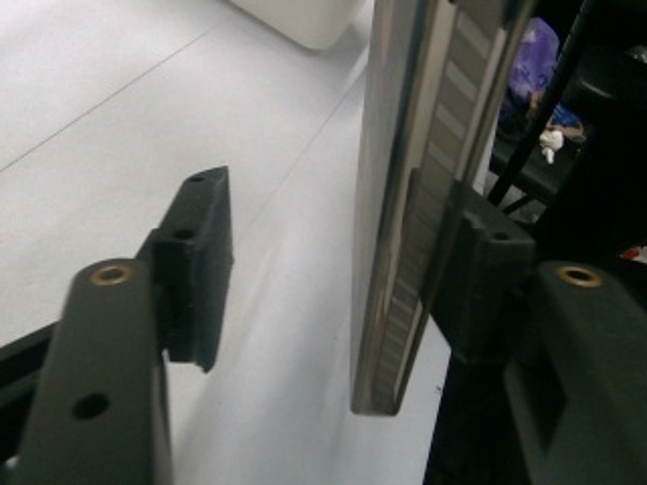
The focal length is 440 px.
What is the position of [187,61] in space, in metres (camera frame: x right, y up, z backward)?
(-0.077, 0.102, -0.241)

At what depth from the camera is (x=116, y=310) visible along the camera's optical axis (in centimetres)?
6.7

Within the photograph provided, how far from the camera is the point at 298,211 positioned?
214 mm

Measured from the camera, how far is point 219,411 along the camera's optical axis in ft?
0.492

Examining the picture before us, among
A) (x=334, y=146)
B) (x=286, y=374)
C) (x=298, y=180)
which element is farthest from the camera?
(x=334, y=146)

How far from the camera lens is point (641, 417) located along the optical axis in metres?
0.053

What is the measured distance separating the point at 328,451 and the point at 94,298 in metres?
0.118

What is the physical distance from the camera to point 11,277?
144mm

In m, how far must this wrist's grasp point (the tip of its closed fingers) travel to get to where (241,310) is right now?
0.079

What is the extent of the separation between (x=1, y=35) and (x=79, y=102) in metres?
0.054

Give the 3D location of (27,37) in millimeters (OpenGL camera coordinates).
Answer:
(-146, 101, -205)

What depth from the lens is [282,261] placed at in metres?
0.194

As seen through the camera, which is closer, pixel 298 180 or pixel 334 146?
pixel 298 180

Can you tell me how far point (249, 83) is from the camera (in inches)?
9.94

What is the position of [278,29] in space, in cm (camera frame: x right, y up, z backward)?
(-3.0, 14.1, -28.8)

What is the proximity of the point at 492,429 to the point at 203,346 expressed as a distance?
154 millimetres

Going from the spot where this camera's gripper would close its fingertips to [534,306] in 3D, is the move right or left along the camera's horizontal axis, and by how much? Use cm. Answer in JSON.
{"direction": "right", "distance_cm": 4.0}

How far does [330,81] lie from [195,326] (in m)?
0.238

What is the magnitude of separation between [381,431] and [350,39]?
0.902ft

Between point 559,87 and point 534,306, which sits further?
point 559,87

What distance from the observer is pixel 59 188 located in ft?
0.554

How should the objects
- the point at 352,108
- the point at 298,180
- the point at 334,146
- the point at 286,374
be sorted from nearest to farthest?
1. the point at 286,374
2. the point at 298,180
3. the point at 334,146
4. the point at 352,108

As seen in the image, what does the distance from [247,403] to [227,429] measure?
11 mm

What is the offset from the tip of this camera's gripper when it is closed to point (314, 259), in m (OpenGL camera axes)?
(-0.001, -0.012, -0.095)

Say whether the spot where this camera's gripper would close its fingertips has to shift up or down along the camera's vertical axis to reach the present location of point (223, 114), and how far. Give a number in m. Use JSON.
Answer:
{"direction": "up", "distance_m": 0.064}

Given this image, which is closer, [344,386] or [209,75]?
[344,386]

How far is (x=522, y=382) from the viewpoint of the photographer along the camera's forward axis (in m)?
0.080
